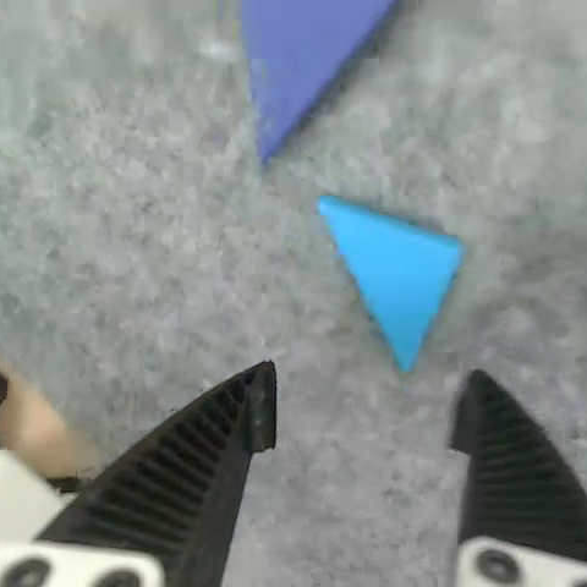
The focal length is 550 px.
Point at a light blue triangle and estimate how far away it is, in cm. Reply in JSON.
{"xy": [398, 275], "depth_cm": 12.9}
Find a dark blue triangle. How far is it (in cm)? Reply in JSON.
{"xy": [301, 50], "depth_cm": 11.3}
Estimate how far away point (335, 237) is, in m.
0.126
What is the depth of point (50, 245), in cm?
13.8
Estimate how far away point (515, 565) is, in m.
0.073
